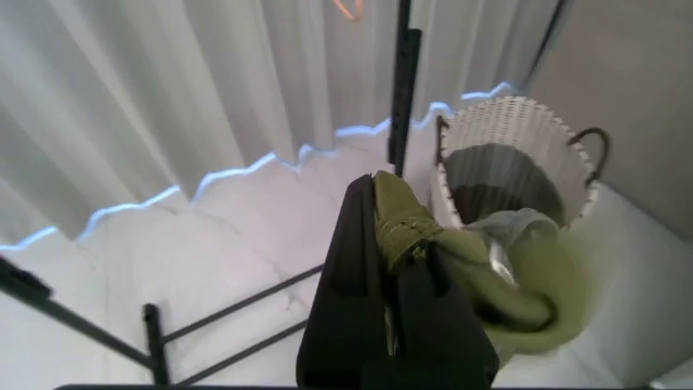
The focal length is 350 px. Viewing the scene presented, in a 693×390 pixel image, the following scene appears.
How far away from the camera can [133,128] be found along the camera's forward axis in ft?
3.681

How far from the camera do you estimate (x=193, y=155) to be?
4.188ft

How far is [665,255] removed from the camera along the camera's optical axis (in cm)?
110.4

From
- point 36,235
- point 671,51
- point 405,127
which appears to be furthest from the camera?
point 36,235

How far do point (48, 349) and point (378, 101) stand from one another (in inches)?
53.82

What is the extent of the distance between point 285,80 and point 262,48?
0.451ft

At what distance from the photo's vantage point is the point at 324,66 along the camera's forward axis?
117.6cm

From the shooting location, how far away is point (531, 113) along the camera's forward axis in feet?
3.054

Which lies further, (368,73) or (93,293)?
(368,73)

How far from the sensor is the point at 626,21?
1.089 metres

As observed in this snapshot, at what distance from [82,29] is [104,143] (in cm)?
36.1

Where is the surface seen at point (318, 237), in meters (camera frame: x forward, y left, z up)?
(1.198, 0.086, -0.142)

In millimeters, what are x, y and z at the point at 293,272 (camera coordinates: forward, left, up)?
(1117, 160, -243)

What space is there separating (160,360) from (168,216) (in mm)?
528

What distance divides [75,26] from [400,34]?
0.838 metres

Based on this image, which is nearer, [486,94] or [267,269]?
[267,269]

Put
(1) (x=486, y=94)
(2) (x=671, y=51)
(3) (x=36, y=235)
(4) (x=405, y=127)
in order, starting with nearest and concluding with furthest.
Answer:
1. (4) (x=405, y=127)
2. (2) (x=671, y=51)
3. (3) (x=36, y=235)
4. (1) (x=486, y=94)

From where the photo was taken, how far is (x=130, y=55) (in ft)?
3.163

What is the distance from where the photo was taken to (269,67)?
1117mm

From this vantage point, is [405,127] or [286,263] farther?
[286,263]

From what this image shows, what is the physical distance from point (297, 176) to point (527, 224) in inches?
37.99

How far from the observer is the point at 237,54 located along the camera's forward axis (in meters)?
1.097

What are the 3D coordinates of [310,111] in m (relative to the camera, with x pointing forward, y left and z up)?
(1.324, 0.128, 0.322)
